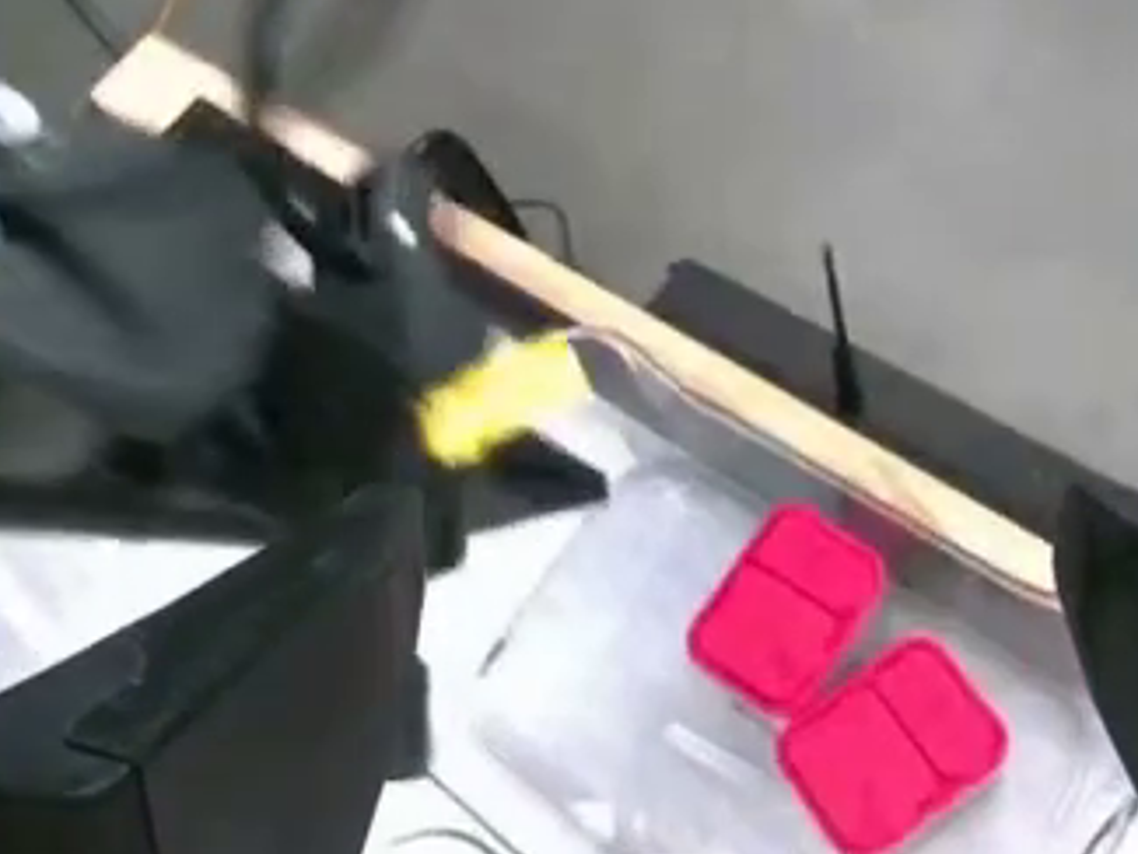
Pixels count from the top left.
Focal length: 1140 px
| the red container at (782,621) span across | 4.5 cm. |
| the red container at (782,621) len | 6.6 cm. |
